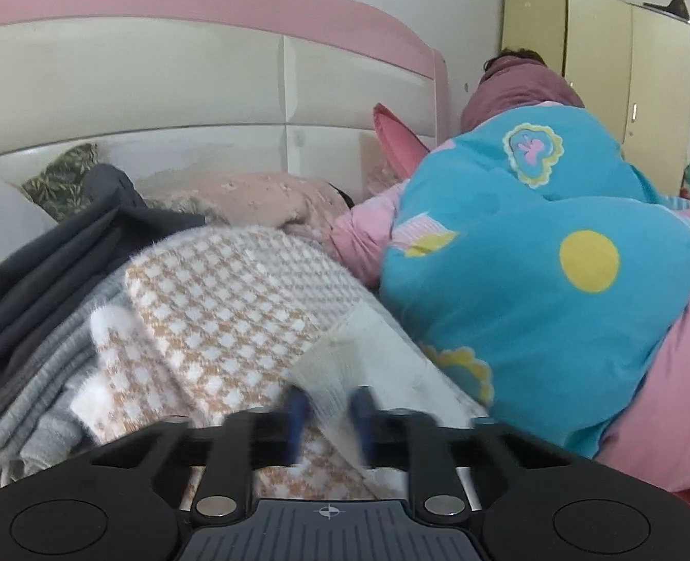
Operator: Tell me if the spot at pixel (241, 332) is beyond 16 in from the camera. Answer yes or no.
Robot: no
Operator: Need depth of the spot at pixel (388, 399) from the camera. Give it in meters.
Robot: Looks like 0.16 m.
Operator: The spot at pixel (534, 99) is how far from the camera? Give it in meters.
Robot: Somewhere near 0.81 m.
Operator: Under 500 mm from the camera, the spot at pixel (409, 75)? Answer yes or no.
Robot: no
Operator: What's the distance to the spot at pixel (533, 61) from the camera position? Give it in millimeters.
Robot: 925 mm, roughly.
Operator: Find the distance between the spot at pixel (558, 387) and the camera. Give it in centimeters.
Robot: That's 26 cm.
